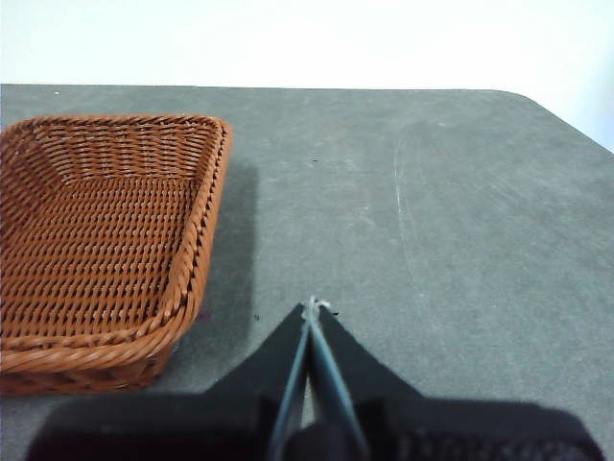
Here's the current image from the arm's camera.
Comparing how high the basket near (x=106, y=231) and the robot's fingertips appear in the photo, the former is higher.
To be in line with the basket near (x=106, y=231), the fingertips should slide 0.166 m left.
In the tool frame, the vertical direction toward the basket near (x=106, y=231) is down.
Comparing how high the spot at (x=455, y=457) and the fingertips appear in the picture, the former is lower.
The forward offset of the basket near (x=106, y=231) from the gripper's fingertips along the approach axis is 0.210 m.
